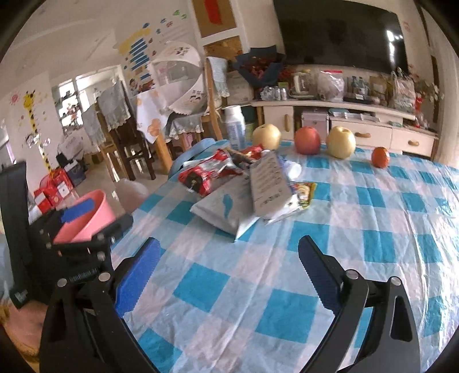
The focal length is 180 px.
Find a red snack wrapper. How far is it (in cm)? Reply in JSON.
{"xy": [206, 175], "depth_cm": 29.4}
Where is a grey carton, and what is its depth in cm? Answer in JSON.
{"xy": [267, 184], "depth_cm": 24.1}
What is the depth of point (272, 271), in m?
0.193
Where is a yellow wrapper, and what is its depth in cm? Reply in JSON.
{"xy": [304, 195], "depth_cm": 26.1}
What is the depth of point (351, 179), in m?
0.300
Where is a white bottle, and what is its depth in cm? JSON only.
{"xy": [235, 126], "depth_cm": 44.0}
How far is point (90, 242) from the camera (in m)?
0.107
